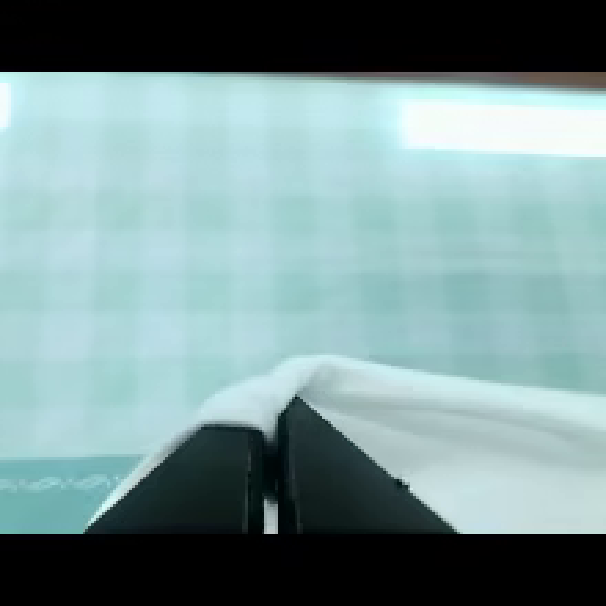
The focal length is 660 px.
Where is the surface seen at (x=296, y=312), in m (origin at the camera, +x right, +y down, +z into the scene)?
(-0.006, 0.008, 0.578)

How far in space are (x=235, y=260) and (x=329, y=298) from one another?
0.090 metres

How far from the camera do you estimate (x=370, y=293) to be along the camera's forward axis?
0.595 m

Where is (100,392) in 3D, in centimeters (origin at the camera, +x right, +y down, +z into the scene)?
(-16.4, 7.2, 52.9)

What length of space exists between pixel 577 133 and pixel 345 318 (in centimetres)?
31.8

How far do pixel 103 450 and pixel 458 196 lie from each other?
39.9 cm

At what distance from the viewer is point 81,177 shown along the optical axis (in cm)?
59.7

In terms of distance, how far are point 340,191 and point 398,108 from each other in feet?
0.361

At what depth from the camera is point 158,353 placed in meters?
0.548

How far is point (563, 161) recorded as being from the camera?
2.208ft

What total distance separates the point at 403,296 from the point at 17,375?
0.334 metres

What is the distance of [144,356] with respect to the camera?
545 mm

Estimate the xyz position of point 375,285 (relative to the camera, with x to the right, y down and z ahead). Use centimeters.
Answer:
(6.6, -1.6, 59.9)

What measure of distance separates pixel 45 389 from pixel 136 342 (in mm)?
81

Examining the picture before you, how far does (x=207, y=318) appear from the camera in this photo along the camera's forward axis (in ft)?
1.855

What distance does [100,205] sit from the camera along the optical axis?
0.591 meters

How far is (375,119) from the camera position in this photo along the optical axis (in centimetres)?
65.6

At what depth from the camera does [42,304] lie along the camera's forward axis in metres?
0.550
